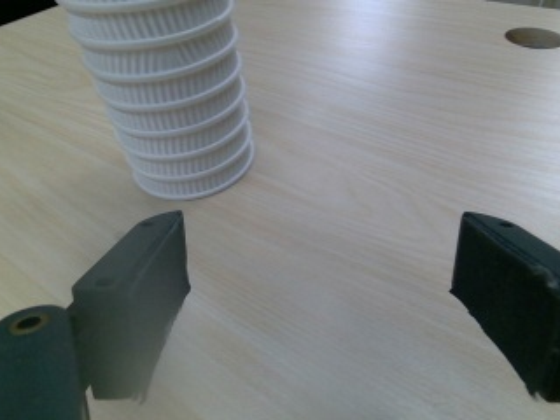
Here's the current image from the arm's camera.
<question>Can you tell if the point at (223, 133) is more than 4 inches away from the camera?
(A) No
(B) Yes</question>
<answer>B</answer>
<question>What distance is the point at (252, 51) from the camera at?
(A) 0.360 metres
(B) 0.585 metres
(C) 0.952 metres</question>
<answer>A</answer>
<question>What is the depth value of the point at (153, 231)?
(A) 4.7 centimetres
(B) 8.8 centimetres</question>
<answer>B</answer>
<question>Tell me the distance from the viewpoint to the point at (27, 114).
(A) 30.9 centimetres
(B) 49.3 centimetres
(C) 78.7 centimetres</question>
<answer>A</answer>
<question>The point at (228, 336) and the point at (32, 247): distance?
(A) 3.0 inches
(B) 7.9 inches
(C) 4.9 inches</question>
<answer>C</answer>
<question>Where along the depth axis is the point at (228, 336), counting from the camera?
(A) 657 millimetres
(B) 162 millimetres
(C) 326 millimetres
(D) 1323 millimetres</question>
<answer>B</answer>
